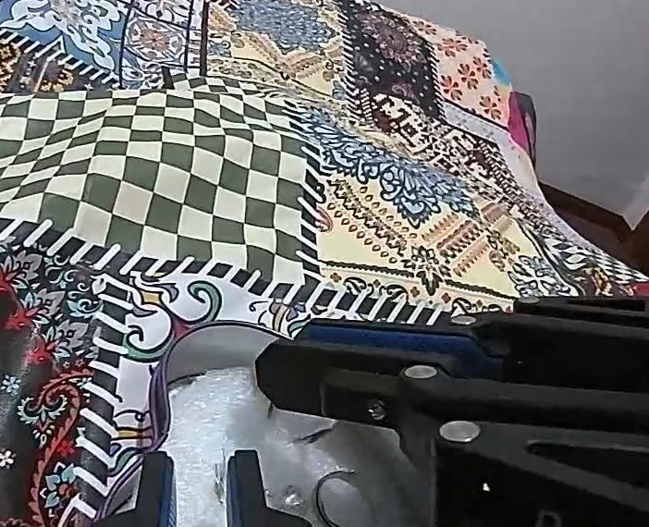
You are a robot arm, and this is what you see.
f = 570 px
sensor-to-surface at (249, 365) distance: 0.17 metres
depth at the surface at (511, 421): 0.10 metres
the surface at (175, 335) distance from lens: 0.19 metres
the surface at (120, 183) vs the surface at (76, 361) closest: the surface at (76, 361)
